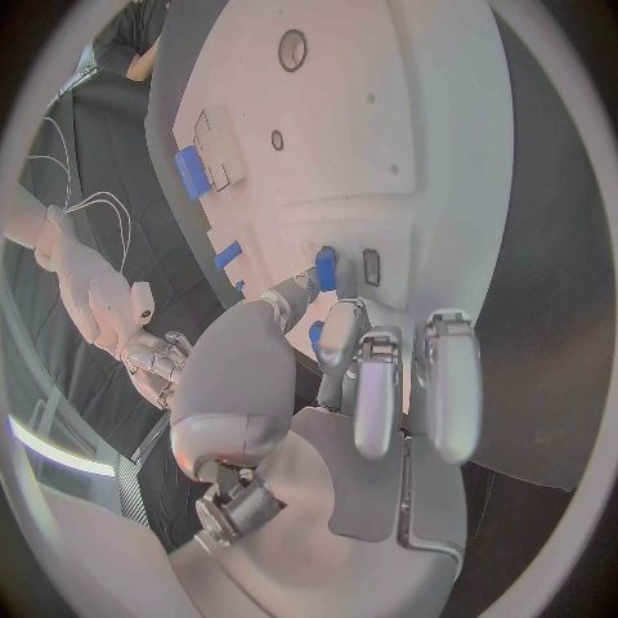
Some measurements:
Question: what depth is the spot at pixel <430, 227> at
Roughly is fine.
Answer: 8 cm

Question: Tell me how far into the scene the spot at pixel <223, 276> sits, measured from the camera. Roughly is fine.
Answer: 42 cm

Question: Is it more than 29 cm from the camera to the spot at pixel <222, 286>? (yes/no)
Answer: yes

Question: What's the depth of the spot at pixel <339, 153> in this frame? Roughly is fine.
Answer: 8 cm

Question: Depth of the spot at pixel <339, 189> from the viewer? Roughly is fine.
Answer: 10 cm

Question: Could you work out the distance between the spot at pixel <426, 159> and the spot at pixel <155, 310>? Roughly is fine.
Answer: 118 cm

